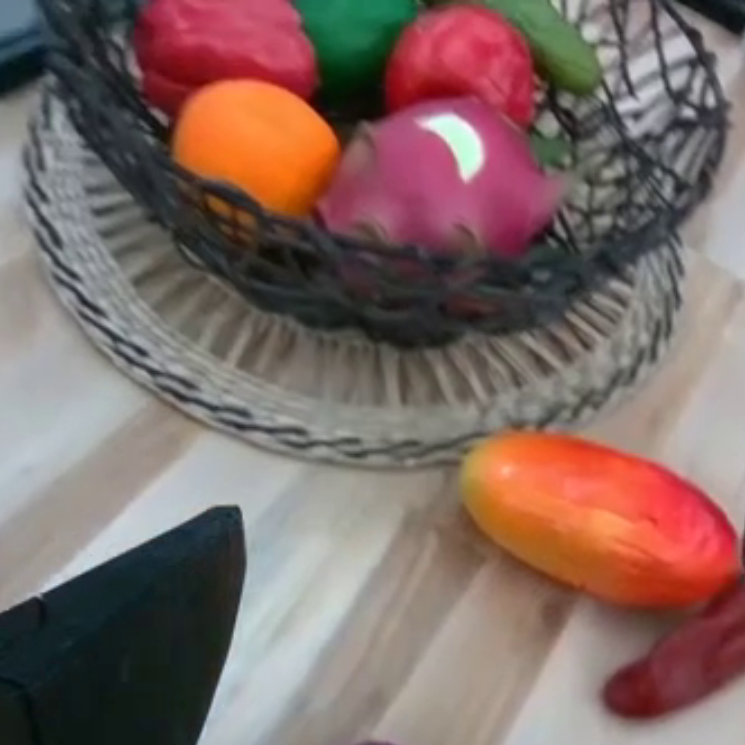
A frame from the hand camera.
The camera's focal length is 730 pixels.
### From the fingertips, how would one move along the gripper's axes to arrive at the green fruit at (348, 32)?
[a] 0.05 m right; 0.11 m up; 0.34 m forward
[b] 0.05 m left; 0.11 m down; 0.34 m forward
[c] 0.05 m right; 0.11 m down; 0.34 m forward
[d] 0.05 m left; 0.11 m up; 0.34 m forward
[d]

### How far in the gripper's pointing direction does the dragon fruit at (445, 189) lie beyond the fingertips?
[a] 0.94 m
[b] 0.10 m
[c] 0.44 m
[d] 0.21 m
[d]

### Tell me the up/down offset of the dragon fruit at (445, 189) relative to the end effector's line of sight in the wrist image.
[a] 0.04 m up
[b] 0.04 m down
[a]

